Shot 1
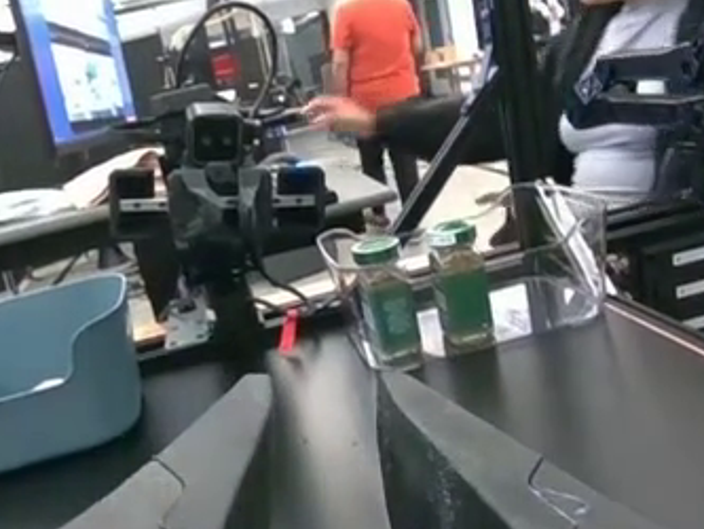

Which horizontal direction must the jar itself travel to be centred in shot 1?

left

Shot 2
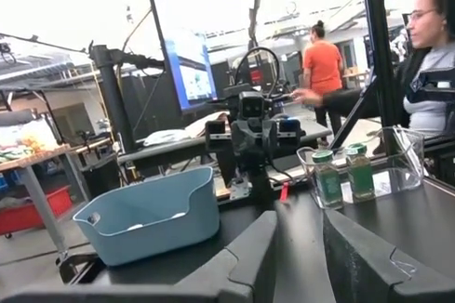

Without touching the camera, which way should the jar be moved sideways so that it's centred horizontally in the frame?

left

